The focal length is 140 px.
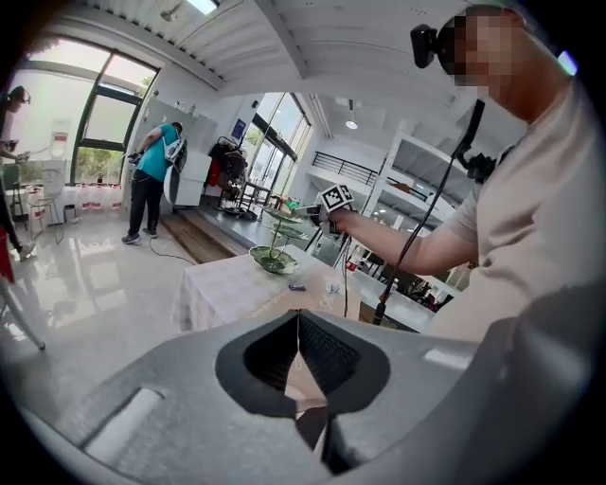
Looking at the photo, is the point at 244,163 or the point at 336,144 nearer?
the point at 244,163

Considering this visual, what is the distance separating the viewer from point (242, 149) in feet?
9.549

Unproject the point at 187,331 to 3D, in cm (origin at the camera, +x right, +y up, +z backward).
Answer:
(-47.7, -38.6, -45.4)

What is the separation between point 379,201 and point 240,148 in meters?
3.079

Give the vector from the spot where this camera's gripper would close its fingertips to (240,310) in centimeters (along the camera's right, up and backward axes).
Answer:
(-18.3, -15.2, -27.0)

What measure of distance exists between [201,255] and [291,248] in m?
1.263

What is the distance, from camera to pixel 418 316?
963 mm

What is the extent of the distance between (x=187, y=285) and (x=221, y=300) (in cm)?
16.5

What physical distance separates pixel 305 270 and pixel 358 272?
0.866 metres

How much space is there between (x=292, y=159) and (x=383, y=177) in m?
6.137

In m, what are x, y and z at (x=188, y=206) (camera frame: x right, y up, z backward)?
(-2.224, 0.672, -2.432)

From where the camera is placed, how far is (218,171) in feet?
8.476

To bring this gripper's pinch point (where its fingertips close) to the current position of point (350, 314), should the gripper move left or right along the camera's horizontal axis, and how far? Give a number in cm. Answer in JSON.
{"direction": "right", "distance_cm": 21.4}

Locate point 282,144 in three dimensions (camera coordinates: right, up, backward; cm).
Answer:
(-64.1, 365.3, -484.6)

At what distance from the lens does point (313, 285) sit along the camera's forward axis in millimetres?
683

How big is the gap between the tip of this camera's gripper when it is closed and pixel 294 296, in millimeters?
469

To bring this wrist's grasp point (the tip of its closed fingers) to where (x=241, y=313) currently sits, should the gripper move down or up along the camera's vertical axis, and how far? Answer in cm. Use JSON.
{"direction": "down", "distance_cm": 15.8}

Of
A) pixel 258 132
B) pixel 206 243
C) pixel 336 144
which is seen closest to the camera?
pixel 206 243

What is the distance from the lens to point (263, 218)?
370.4cm

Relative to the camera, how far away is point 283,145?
4.933m

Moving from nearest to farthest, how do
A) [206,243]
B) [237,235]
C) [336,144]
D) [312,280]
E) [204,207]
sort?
[312,280]
[206,243]
[237,235]
[204,207]
[336,144]

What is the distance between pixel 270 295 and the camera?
0.497 meters

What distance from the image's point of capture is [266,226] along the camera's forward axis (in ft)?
10.227

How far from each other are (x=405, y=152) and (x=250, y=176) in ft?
14.969

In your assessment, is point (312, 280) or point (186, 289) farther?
point (312, 280)

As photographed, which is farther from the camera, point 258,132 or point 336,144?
point 336,144

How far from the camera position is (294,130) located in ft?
16.700
